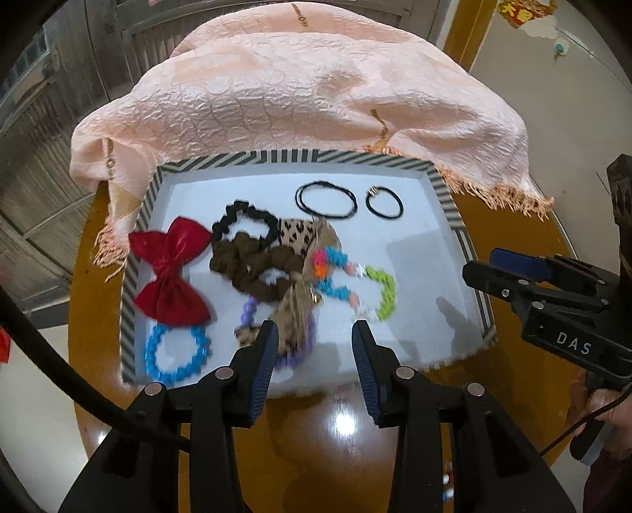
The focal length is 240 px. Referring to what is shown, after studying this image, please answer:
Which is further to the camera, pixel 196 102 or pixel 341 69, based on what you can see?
pixel 341 69

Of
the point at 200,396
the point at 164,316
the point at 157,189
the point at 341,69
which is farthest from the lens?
the point at 341,69

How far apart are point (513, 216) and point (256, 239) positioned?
0.404 m

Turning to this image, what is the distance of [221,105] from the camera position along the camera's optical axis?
19.9 centimetres

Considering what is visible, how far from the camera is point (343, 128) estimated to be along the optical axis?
0.269 m

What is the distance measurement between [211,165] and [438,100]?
29.4cm

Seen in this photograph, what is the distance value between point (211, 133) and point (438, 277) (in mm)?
298

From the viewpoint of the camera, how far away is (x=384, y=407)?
66 mm

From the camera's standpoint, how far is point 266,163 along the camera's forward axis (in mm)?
246

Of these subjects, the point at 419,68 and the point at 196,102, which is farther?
the point at 419,68

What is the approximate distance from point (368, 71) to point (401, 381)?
381 millimetres

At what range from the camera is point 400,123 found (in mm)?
288

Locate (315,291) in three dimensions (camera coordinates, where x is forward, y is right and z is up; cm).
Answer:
(20.8, -0.1, -2.3)

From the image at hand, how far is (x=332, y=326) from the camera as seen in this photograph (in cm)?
20.3

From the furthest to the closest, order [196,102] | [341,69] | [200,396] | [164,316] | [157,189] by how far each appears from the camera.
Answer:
[341,69] > [157,189] > [196,102] > [164,316] > [200,396]

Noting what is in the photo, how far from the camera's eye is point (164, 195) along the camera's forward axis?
0.227m

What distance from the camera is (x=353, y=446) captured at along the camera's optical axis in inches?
6.38

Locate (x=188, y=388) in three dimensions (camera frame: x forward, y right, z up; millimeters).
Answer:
(72, -47, -45)

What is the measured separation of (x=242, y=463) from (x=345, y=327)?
15.5 centimetres

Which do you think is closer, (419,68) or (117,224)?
(117,224)

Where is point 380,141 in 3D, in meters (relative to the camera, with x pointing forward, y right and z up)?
(0.309, 0.092, 0.178)

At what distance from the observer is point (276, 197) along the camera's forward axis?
251 mm

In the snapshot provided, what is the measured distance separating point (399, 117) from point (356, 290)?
249 millimetres
